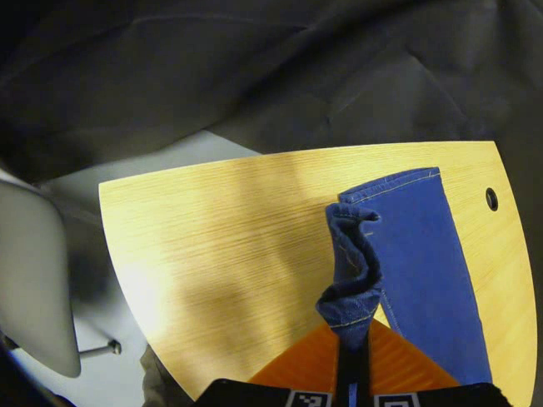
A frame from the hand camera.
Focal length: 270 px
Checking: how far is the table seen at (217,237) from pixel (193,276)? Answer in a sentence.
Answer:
It's about 0.052 m.
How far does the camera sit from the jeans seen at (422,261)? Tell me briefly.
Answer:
Somewhere near 0.338 m.
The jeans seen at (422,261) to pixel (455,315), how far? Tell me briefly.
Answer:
Roughly 0.142 m.
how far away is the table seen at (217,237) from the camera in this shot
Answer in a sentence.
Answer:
It's about 0.274 m away.
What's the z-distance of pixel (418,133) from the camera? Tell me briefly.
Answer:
Estimated at 0.740 m.
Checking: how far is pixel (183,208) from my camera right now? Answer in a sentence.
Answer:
That's 0.270 m.
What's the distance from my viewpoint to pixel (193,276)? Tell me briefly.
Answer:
Looks like 0.257 m.
